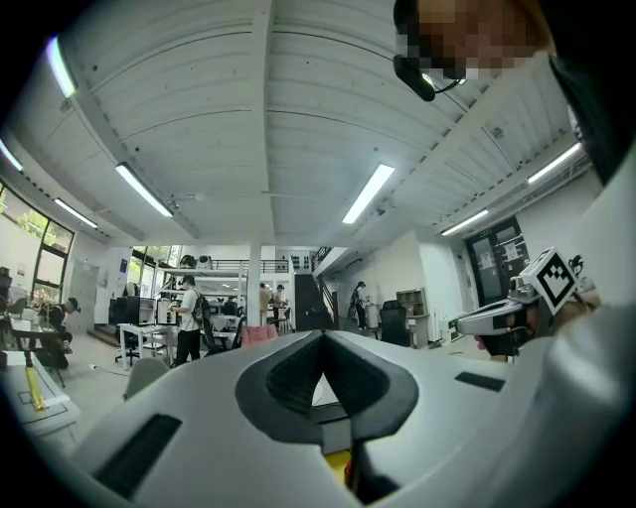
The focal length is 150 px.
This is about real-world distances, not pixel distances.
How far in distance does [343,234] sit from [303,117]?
2865 millimetres

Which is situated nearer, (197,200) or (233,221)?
(197,200)

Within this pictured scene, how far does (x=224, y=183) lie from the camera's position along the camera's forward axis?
1846 millimetres

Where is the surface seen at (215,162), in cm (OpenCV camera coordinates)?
(-134.6, -118.9, 148.8)

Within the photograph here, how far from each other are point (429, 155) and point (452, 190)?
3.828ft

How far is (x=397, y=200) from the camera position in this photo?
228.2 cm

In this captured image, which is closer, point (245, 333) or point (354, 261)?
point (245, 333)

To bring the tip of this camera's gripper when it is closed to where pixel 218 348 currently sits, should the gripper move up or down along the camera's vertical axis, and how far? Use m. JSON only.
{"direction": "down", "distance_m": 1.400}

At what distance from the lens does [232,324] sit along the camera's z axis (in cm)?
368.1

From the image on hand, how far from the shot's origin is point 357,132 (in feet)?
4.375

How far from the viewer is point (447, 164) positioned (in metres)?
1.593

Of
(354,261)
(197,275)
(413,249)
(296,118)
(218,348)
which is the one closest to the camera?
(296,118)

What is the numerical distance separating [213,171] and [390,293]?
4.793 meters

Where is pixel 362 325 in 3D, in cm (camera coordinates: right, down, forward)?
(124.6, 216.5, 431.4)

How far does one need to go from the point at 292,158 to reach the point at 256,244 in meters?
2.209

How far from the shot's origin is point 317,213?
284.9 centimetres

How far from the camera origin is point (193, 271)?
2437 millimetres

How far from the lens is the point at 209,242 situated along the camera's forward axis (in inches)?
121.32

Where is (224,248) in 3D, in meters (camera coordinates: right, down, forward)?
(-5.141, -0.390, 7.127)

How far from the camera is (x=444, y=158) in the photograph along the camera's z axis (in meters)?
1.401

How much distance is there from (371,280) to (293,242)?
2.930 meters

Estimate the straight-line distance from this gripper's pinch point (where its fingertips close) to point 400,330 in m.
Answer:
3.001

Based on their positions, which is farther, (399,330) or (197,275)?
(197,275)

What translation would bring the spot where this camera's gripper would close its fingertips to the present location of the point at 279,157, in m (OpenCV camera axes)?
(-0.516, -1.253, 1.489)

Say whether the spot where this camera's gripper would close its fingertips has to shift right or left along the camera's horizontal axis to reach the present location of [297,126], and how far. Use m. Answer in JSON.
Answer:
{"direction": "left", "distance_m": 0.255}

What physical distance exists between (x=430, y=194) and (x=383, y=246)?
2051 mm

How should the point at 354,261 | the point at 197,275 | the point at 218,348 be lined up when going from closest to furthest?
the point at 218,348
the point at 197,275
the point at 354,261
